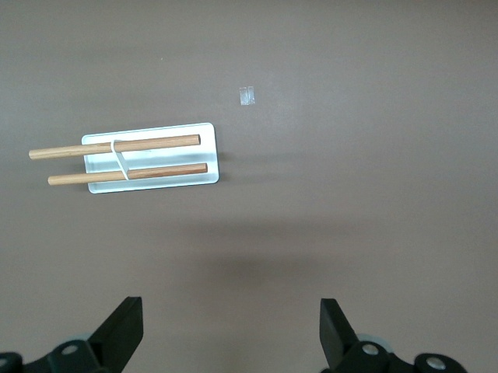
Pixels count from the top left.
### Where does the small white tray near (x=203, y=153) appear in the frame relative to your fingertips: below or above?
above

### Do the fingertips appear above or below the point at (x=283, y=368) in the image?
above

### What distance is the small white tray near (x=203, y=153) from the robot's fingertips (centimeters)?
approx 39.5 cm

